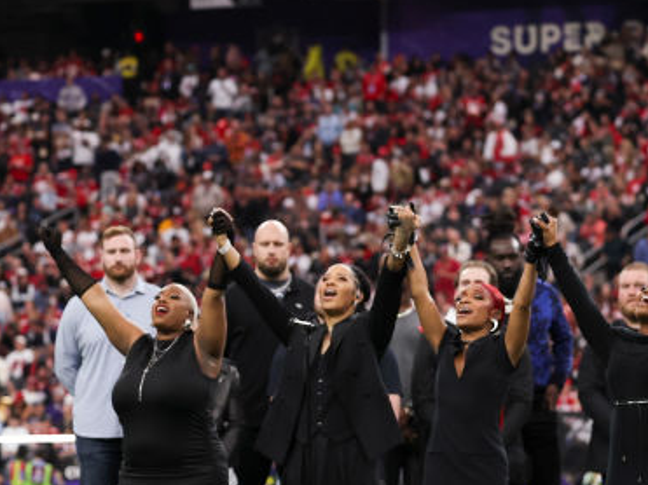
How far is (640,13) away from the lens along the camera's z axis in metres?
42.8

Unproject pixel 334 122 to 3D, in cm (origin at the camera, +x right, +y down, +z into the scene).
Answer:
(16, -185, 3847)

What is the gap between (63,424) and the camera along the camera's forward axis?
2920 centimetres

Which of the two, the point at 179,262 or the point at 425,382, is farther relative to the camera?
the point at 179,262

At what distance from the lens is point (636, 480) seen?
10.7 meters

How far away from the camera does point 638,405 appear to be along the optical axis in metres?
10.6

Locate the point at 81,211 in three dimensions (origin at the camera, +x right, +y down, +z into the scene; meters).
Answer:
(-3.67, -0.46, 37.87)

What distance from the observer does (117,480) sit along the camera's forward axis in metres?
11.9

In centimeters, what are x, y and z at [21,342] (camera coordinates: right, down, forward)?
(-389, 129, 3224)

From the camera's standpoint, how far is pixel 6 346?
1299 inches

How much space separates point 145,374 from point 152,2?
117ft

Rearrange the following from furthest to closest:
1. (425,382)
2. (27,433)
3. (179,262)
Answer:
1. (179,262)
2. (27,433)
3. (425,382)

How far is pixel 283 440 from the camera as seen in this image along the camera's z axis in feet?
36.5

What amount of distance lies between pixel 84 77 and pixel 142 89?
1.04 metres

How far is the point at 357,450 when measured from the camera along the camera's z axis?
11.0 m

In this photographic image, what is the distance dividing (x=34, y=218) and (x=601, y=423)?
25.1 meters

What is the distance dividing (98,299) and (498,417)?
6.26 feet

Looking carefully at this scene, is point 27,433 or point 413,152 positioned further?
point 413,152

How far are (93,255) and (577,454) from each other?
1192 centimetres

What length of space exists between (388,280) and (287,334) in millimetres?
724

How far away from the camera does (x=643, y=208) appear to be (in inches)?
1351

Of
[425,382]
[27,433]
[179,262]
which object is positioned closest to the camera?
[425,382]
